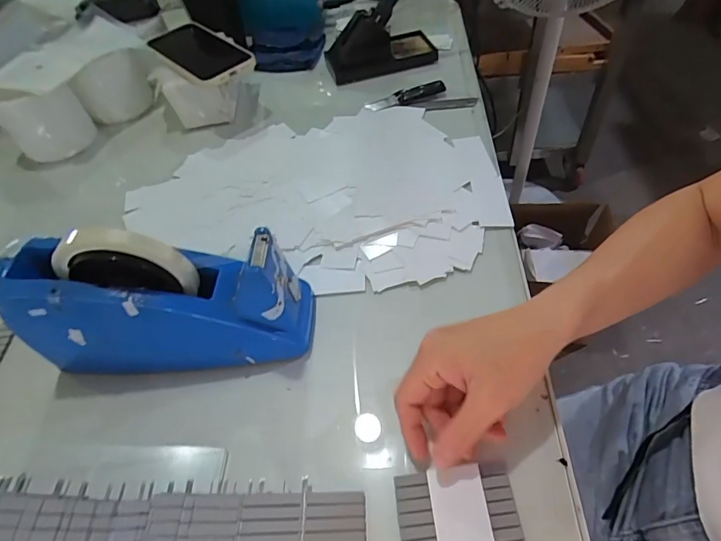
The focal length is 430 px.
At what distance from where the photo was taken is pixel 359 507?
291 mm

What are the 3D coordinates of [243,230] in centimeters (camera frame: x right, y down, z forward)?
(-12.0, -4.1, 46.2)

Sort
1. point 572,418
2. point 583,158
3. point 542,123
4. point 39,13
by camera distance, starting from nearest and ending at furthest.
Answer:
1. point 572,418
2. point 39,13
3. point 542,123
4. point 583,158

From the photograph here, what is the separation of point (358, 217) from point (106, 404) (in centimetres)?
27.2

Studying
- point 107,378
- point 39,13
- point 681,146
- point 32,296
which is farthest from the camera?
point 681,146

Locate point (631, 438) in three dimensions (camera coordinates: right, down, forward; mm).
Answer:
(262, 162, 399)

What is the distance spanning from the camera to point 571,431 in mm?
438

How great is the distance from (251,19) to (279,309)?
0.559 m

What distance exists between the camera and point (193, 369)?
373 mm

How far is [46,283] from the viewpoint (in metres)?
0.322

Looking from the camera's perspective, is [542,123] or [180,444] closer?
[180,444]

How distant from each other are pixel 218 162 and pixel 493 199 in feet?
1.087

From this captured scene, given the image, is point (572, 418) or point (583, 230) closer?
point (572, 418)

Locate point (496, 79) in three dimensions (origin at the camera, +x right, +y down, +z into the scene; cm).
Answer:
(41.2, -57.6, 127.8)

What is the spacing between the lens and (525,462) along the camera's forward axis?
0.299 m

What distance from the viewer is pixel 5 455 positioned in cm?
34.8

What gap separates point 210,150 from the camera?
564 millimetres

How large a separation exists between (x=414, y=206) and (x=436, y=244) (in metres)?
0.054

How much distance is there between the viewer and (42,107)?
0.544 metres

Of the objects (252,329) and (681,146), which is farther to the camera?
(681,146)

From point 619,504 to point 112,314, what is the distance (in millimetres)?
457

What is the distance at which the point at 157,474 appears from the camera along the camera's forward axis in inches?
12.43

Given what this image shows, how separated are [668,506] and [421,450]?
0.222 m
